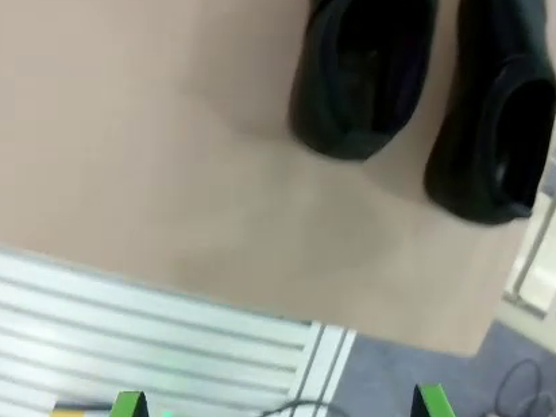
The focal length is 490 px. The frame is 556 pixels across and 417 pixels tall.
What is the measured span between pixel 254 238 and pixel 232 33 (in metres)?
0.162

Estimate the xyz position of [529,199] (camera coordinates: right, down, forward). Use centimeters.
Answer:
(19.1, -1.1, 34.1)

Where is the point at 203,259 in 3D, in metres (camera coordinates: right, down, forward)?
(-0.060, 0.040, 0.385)

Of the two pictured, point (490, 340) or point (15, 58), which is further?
point (490, 340)

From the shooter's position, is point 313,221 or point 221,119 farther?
point 313,221

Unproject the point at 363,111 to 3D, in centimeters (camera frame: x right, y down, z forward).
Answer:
(5.5, -6.3, 31.0)

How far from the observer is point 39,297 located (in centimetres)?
48.9

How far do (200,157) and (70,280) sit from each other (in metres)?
0.235

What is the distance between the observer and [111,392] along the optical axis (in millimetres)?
523

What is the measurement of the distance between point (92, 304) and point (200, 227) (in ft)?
0.680

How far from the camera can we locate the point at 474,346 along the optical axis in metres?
0.459

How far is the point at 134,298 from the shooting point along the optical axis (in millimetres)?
512

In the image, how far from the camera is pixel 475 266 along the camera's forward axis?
1.449 ft

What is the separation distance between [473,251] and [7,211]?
40.8 centimetres

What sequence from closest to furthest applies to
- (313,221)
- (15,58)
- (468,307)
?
(15,58)
(313,221)
(468,307)

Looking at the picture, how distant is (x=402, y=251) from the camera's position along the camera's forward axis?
422 millimetres

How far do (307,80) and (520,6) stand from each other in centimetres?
19.8

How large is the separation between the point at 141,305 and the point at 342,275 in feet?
0.766

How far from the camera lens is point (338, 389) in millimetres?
1476

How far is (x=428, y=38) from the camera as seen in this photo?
0.300 m

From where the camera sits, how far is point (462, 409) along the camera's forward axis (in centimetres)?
160.1

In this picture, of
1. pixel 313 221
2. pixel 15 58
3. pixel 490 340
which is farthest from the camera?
pixel 490 340

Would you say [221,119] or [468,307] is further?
[468,307]
